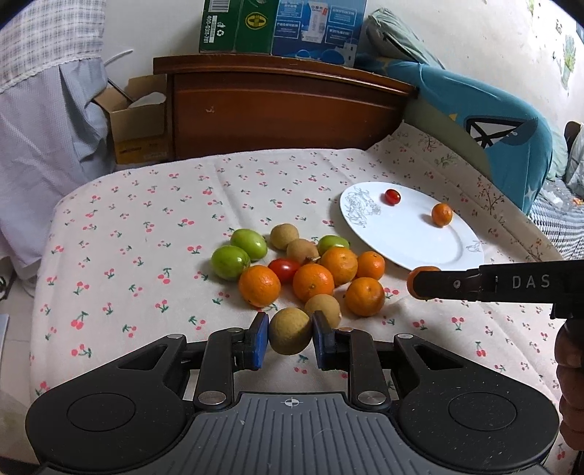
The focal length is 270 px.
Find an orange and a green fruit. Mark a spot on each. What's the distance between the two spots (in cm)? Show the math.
Orange: at (313, 279), depth ≈ 20.9 cm
Green fruit: at (230, 261), depth ≈ 21.4 cm
Gap across the image ≈ 6.7 cm
Depth gap = 21.4 - 20.9 = 0.5 cm
Total distance = sqrt(gap across the image^2 + depth gap^2) = sqrt(6.7^2 + 0.5^2) = 6.7 cm
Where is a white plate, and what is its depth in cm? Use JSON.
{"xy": [402, 231], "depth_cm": 31.8}
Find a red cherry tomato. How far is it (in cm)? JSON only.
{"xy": [284, 268], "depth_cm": 22.3}
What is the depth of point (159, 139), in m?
0.50
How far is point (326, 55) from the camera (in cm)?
54.6
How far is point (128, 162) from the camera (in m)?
0.51
